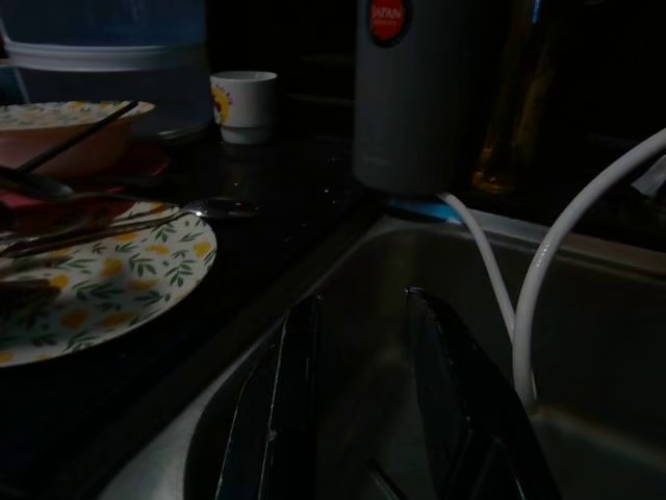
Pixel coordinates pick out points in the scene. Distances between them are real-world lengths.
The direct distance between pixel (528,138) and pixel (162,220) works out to 35.2 centimetres.
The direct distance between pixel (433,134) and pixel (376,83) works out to 7.1 centimetres.
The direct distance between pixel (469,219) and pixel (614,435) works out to 23.5 centimetres.
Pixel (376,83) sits 37.7 centimetres from the camera.
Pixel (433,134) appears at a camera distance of 39.2 centimetres.
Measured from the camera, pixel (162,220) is 34.9 centimetres away.
